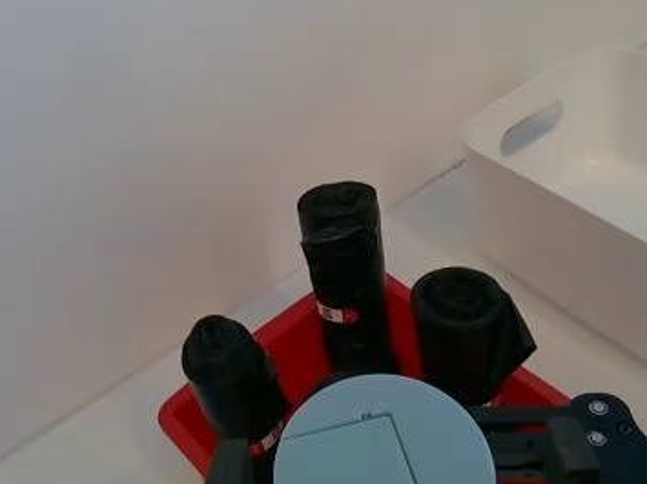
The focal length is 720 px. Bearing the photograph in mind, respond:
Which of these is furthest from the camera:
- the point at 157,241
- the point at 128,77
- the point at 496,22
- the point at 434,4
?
the point at 496,22

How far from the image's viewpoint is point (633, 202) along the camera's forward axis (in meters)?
0.607

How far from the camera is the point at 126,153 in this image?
46.1 centimetres

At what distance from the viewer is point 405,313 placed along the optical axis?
1.570 feet

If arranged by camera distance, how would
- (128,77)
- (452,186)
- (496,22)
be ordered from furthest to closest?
(452,186)
(496,22)
(128,77)

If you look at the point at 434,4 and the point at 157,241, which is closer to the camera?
the point at 157,241

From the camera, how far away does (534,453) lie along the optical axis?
0.201 metres

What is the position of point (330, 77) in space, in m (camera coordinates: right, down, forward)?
(0.006, -0.123, 0.534)

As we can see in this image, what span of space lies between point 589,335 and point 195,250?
29.4cm

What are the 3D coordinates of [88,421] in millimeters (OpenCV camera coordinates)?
(-170, 130, 537)

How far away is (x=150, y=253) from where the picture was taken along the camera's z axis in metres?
0.511

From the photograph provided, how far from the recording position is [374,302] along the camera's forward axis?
44.2 centimetres

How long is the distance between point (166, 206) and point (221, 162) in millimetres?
48

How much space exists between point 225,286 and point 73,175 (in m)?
0.166

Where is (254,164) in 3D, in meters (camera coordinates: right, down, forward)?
(-0.050, -0.057, 0.530)

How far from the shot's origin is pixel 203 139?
1.614 feet

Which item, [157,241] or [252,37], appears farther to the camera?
[157,241]

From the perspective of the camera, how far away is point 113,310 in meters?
0.517

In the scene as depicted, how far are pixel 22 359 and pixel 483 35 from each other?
17.48 inches

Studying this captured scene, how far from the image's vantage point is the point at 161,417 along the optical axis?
1.447 feet

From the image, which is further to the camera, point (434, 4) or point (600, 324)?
point (434, 4)

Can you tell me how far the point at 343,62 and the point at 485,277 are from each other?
0.799ft

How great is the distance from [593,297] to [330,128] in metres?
0.232
